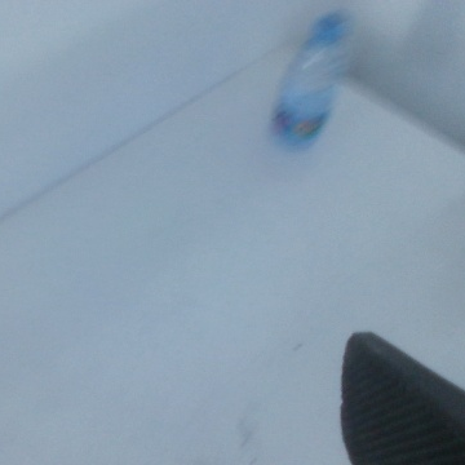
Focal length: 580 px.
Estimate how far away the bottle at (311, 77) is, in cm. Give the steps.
Real span ≈ 6.0 cm
Edges: (289, 69), (336, 87)
Apparent span = √((336 − 289)² + (87 − 69)²) = 50 px
Depth = focal length × real span / apparent span = 580 × 6.0 / 50 = 69.6 cm
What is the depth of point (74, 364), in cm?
57.5
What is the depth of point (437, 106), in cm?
91.8
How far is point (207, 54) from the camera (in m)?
0.76
